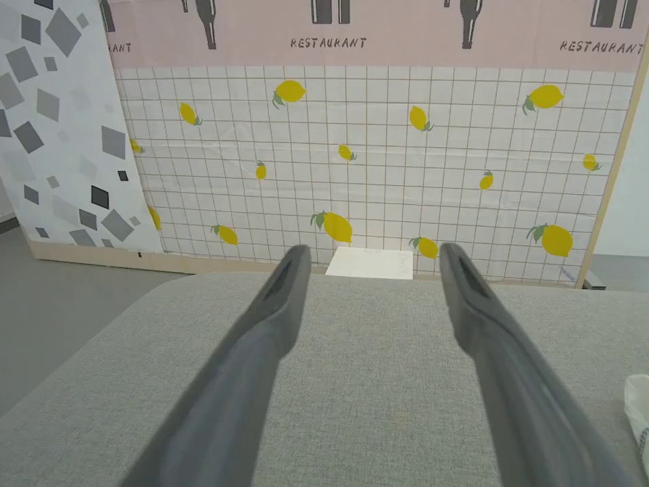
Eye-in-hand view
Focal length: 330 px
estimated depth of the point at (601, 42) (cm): 61.7
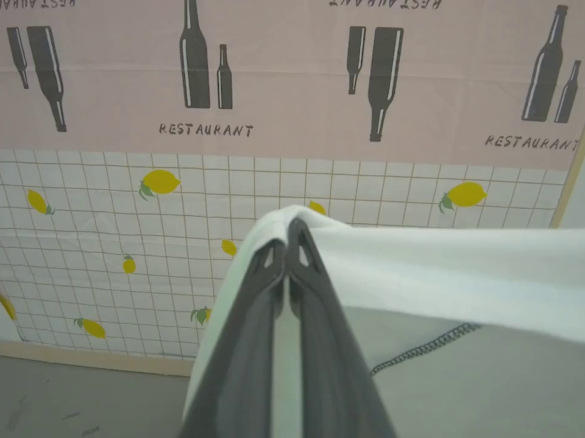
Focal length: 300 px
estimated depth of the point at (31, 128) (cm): 54.3
